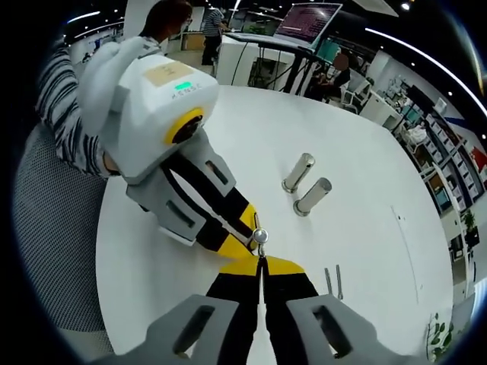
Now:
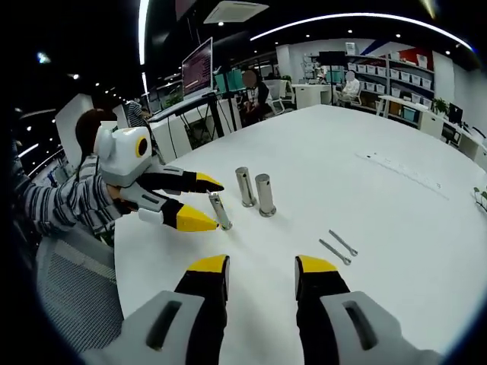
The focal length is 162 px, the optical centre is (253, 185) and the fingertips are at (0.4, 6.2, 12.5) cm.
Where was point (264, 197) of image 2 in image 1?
[310, 198]
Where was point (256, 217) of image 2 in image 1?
[288, 207]
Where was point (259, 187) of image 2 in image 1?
[314, 188]
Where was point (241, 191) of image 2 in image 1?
[292, 172]
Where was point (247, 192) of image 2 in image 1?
[297, 178]
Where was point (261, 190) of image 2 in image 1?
[313, 191]
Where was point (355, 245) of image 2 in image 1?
[344, 290]
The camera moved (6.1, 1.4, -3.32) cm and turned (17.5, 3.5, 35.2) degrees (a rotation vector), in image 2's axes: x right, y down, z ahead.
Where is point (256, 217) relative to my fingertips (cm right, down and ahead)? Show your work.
In image 1: (288, 207)
Lens distortion: small
Without the rotation = (288, 207) rotated by (-17.5, -3.5, -35.2) degrees = (302, 234)
Parallax in x = 302 − 256 = 46 px
Pixels from centre = 302 − 253 = 49 px
Depth = (focal length × move right − pixels from centre × move ahead) / parallax = (162 × 6.1 − 49 × (-3.32)) / 46 = (988.2 − (-162.68)) / 46 = 1150.88 / 46 = 25.0 cm
Right of the camera = (x − centre x) × depth / focal length = (256 − 253) × 25.0 / 162 = 0.5 cm
Down from the camera = (y − centre y) × depth / focal length = (217 − 185) × 25.0 / 162 = 4.9 cm
From the fingertips = (right, down, depth) − fingertips = (0.5, 4.9, 25.0) − (0.4, 6.2, 12.5) = (0.1, -1.3, 12.5) cm
Would the fingertips close on that exact spot? no
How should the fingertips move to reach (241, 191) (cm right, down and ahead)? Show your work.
In image 1: (292, 172)
Lens distortion: small
Without the rotation = (292, 172) rotated by (-17.5, -3.5, -35.2) degrees = (283, 202)
Parallax in x = 283 − 241 = 42 px
Pixels from centre = 283 − 253 = 30 px
Depth = (focal length × move right − pixels from centre × move ahead) / parallax = (162 × 6.1 − 30 × (-3.32)) / 42 = (988.2 − (-99.6)) / 42 = 1087.8 / 42 = 25.9 cm
Right of the camera = (x − centre x) × depth / focal length = (241 − 253) × 25.9 / 162 = -1.9 cm
Down from the camera = (y − centre y) × depth / focal length = (191 − 185) × 25.9 / 162 = 1.0 cm
From the fingertips = (right, down, depth) − fingertips = (-1.9, 1.0, 25.9) − (0.4, 6.2, 12.5) = (-2.3, -5.2, 13.4) cm
Would the fingertips close on that exact spot? no
